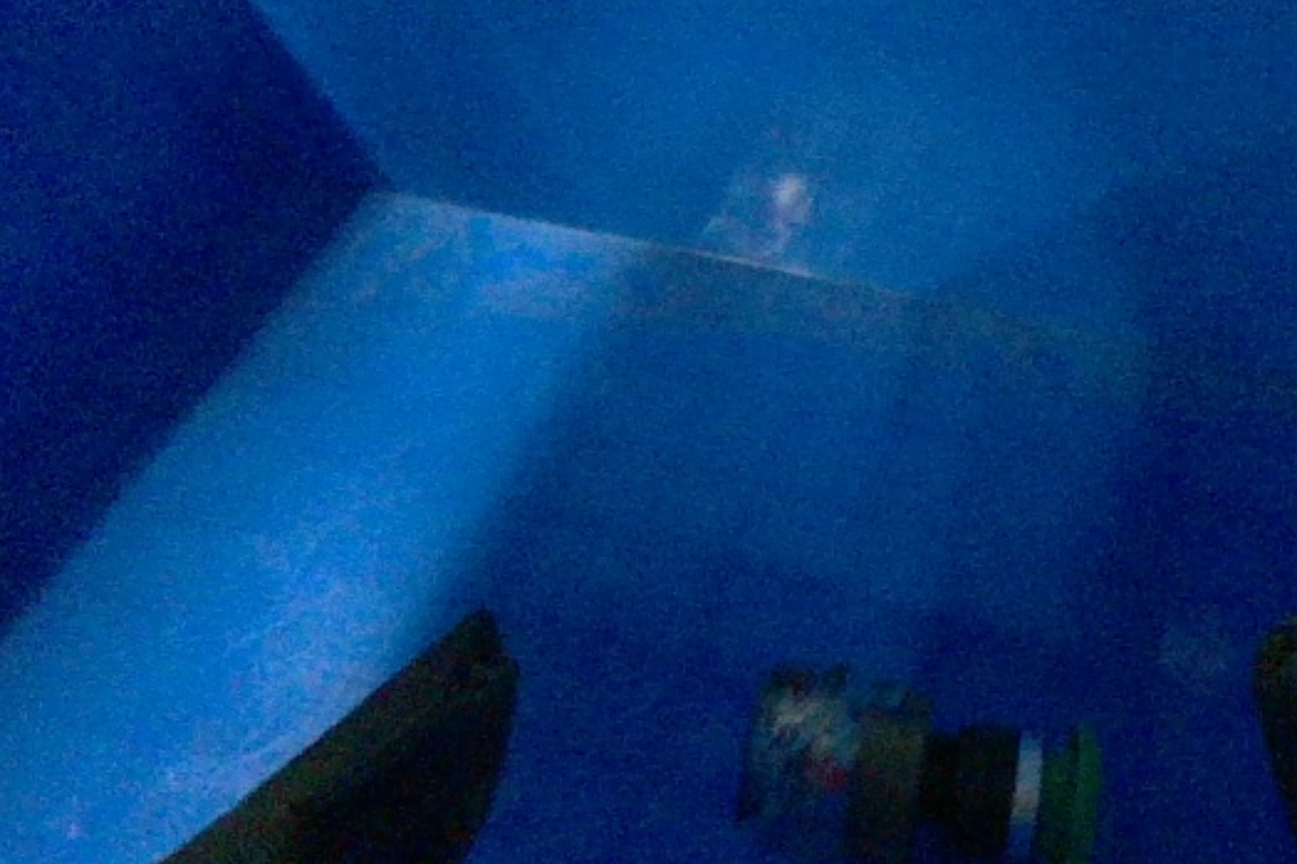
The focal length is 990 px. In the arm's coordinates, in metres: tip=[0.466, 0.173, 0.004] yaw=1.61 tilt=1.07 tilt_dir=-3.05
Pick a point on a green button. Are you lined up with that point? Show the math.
Green button: pixel (934, 778)
Spot straight below the gripper: (899, 838)
Error right in the image: about 0.009 m
Error up in the image: about 0.015 m
Image right, in the arm's axes = (cos(yaw), sin(yaw)) = (cos(1.61), sin(1.61)) = (-0.039, 0.999)
Image up, in the arm's axes = (-sin(yaw), cos(yaw)) = (-0.999, -0.039)
Move = error right * image right + error up * image up = 0.009 * (-0.039, 0.999) + 0.015 * (-0.999, -0.039) = (-0.015, 0.008) m
Goal = tip + move = (0.466, 0.173) + (-0.015, 0.008) = (0.451, 0.181) m
Length of the move = sqrt((-0.015)^2 + 0.008^2) = 0.017 m
Lined up (within 0.02 m)? 0.017 < 0.02, so yes
